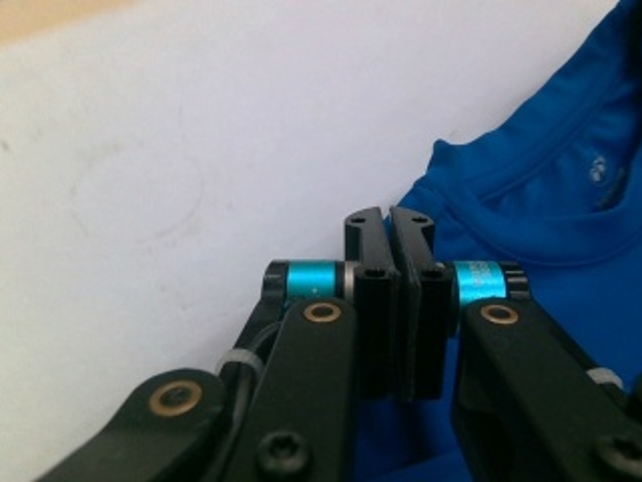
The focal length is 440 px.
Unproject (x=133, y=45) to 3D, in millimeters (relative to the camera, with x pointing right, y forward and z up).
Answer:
(-96, 230, 101)

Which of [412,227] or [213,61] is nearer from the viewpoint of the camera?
[412,227]

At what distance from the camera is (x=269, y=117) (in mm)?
205

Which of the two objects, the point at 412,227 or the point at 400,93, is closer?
the point at 412,227

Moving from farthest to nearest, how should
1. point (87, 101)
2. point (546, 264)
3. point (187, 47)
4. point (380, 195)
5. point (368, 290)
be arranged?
point (187, 47) > point (87, 101) > point (380, 195) > point (546, 264) > point (368, 290)

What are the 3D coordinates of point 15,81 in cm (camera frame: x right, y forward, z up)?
(-14.3, 21.1, 7.5)

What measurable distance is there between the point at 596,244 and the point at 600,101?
0.08 meters

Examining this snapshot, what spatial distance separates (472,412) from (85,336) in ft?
0.41

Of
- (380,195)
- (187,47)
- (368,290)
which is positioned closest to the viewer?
(368,290)

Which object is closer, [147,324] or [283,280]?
[283,280]

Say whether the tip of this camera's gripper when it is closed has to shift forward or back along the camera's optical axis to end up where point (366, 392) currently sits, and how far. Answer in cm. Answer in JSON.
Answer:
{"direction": "back", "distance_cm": 2.3}

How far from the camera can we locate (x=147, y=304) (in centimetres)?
15.3

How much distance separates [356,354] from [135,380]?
100 millimetres

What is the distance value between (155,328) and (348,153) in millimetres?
106

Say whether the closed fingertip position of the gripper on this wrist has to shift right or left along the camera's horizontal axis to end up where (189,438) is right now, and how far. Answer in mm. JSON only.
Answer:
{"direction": "left", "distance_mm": 32}

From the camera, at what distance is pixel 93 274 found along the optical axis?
15.8cm

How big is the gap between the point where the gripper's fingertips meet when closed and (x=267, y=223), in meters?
0.07

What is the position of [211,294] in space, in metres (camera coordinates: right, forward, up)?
(-0.038, 0.155, -0.019)

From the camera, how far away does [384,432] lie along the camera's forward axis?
0.11 m

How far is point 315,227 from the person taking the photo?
172 mm

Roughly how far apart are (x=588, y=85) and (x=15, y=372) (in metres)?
0.26

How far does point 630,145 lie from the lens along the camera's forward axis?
0.19m

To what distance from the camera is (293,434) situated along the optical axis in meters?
0.05

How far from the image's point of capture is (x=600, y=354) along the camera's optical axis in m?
0.13

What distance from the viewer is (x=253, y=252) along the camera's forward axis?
0.542 ft

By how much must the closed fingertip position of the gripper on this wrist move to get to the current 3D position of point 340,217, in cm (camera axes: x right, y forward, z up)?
(-0.9, 6.3, 1.7)

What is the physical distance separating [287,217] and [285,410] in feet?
0.41
